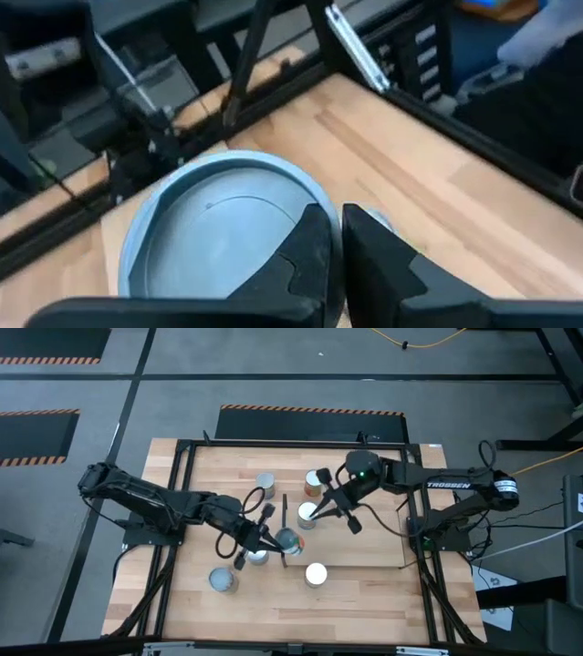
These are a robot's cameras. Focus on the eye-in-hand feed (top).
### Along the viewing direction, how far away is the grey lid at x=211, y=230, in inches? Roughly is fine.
About 5 in.

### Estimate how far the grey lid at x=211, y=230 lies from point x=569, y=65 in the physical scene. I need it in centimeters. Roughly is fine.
About 71 cm.

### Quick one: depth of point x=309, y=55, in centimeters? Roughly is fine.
About 70 cm.

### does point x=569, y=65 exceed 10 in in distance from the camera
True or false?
True.

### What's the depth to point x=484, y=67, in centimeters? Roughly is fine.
About 105 cm.

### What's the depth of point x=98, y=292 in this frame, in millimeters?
About 492 mm.

